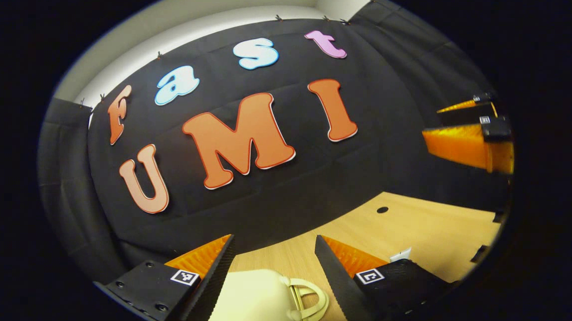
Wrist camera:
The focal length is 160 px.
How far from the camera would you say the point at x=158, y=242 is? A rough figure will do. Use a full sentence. Relative to the camera, the point at x=158, y=242 sits at a depth of 53 cm.
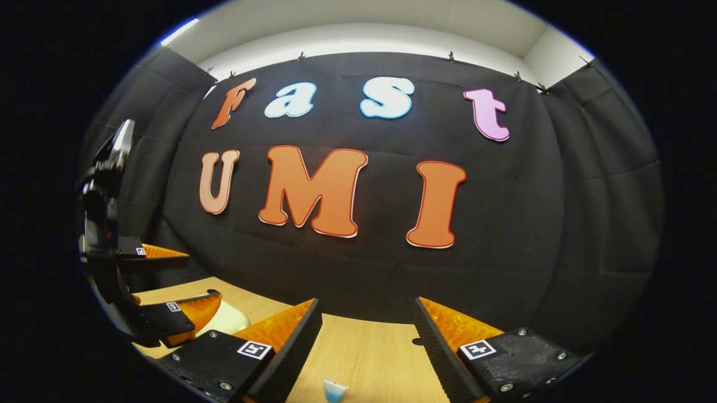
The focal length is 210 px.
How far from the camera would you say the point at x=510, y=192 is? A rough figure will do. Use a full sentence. Relative to the camera, the point at x=510, y=192 sits at a depth of 55 cm.
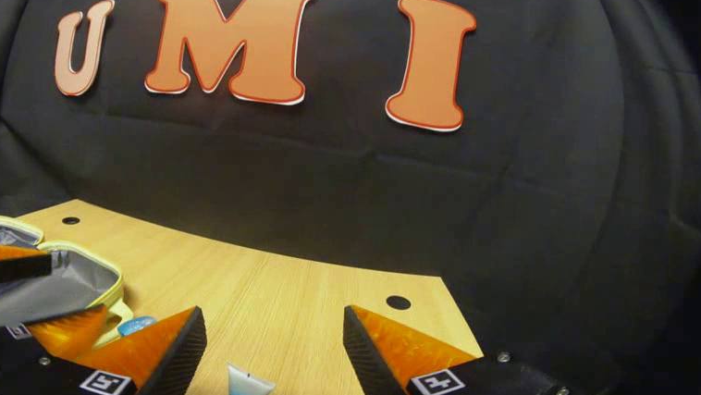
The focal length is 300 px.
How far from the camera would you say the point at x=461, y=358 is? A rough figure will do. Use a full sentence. Relative to the camera, the point at x=461, y=358 sits at a depth of 10 cm.
